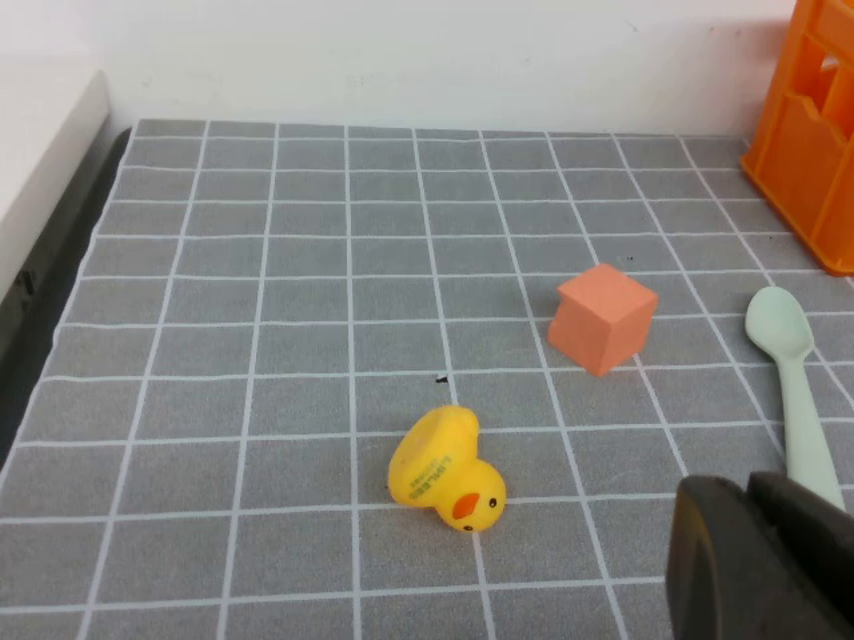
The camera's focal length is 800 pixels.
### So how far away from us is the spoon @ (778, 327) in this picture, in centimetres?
46.5 cm

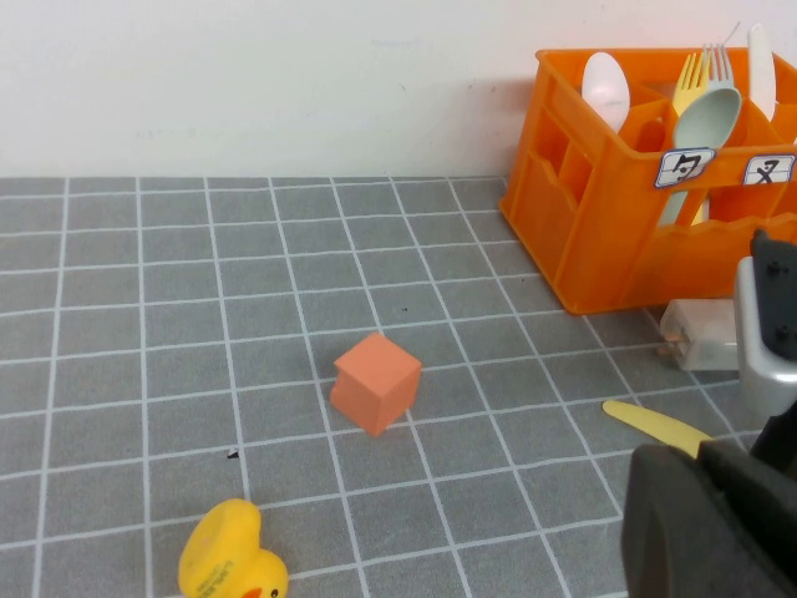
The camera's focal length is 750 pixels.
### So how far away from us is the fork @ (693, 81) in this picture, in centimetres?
53.8 cm

